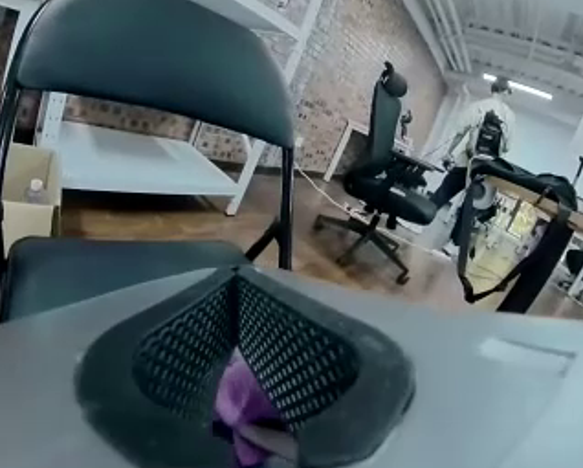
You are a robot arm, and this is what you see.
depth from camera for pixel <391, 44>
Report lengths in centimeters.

284.8 cm.

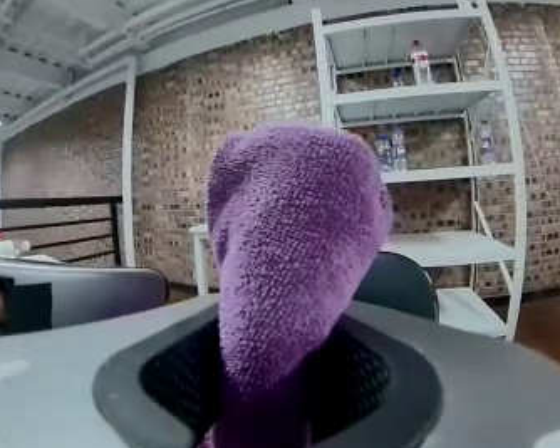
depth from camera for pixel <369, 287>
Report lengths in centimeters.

70.2 cm.

